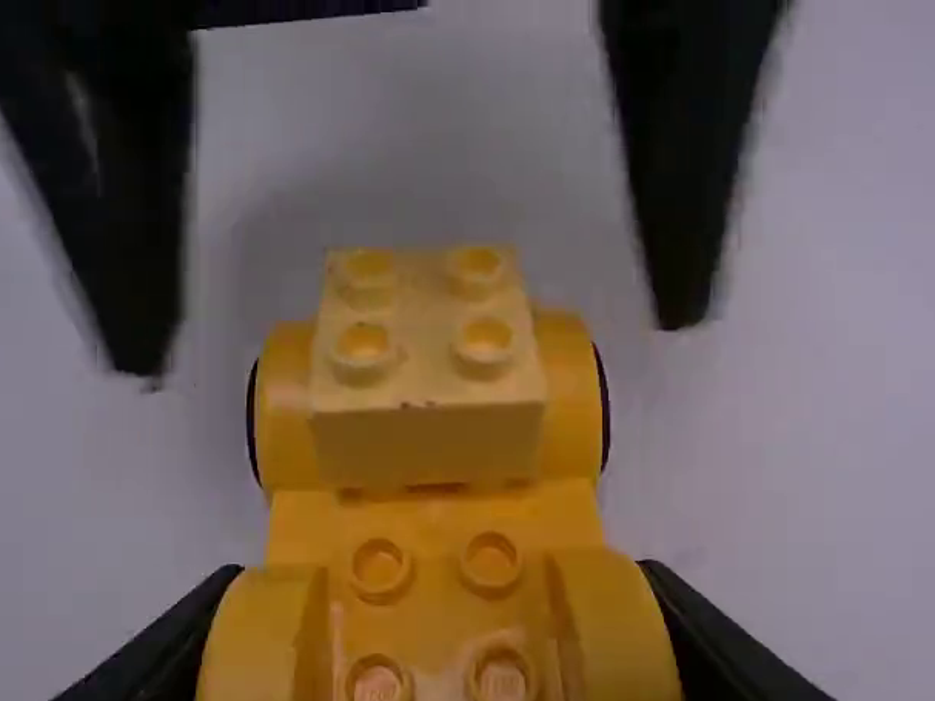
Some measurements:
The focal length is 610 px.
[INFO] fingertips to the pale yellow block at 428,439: 2.7 centimetres
